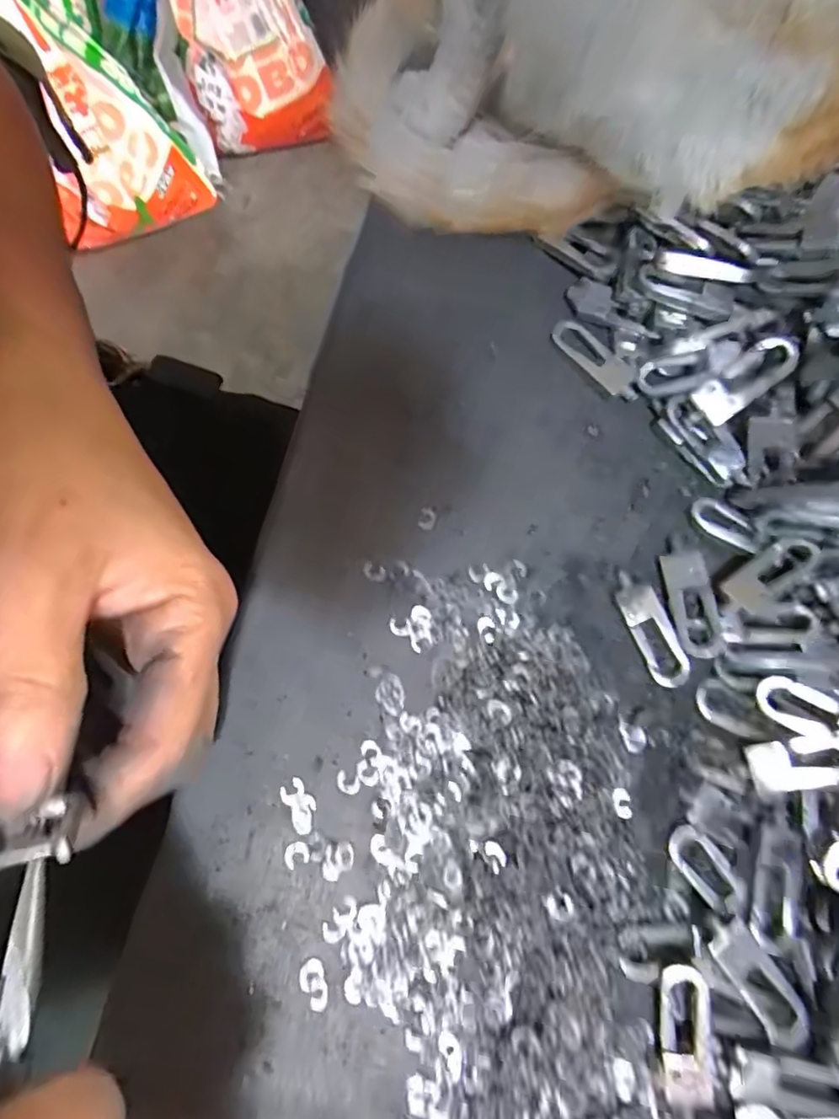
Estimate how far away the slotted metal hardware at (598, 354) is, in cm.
24.0
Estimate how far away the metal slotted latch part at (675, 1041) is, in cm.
18.4
